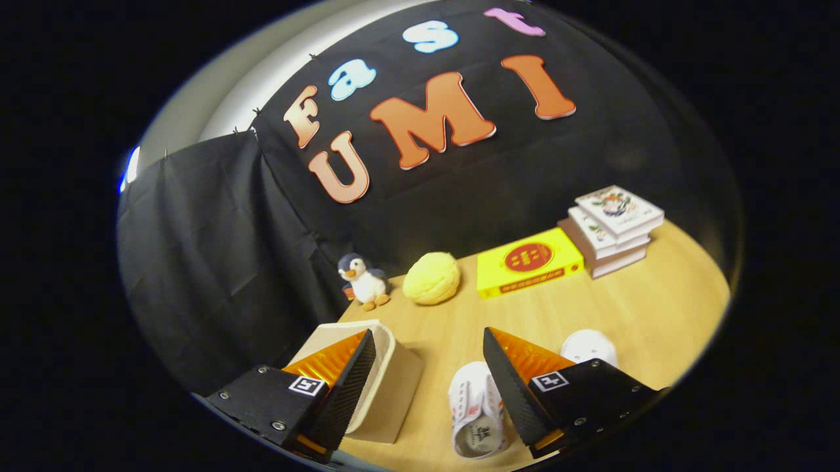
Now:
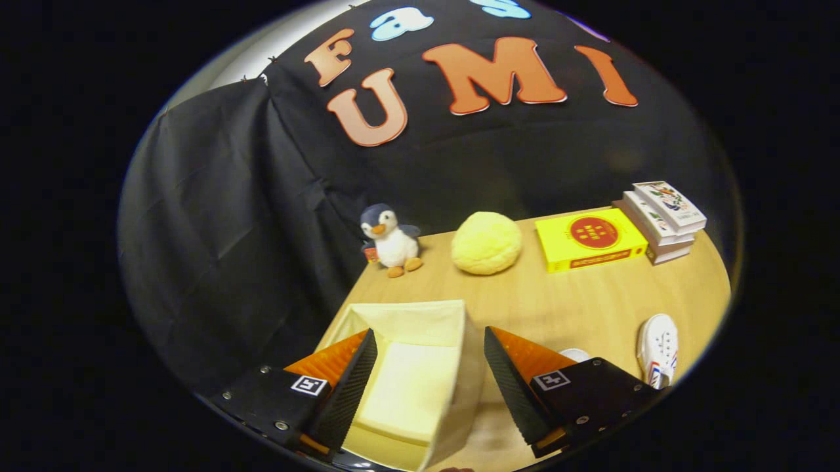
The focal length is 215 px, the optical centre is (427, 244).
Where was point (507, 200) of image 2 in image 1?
[463, 239]
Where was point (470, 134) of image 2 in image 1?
[420, 185]
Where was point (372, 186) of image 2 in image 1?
[354, 237]
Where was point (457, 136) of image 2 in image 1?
[410, 188]
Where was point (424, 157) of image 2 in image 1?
[388, 209]
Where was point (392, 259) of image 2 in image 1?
[365, 297]
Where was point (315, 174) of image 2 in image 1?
[307, 227]
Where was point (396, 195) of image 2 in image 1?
[375, 244]
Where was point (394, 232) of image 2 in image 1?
[364, 275]
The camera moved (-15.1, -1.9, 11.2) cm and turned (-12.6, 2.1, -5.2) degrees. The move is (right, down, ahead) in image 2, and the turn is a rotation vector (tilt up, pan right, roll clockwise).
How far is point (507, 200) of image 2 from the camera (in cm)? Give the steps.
Match in image 1: (463, 239)
Lens distortion: too large to triangulate
Depth by eye: about 65.7 cm
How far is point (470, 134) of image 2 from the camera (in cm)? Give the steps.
Match in image 1: (420, 185)
Lens distortion: too large to triangulate
Depth by eye: about 54.9 cm
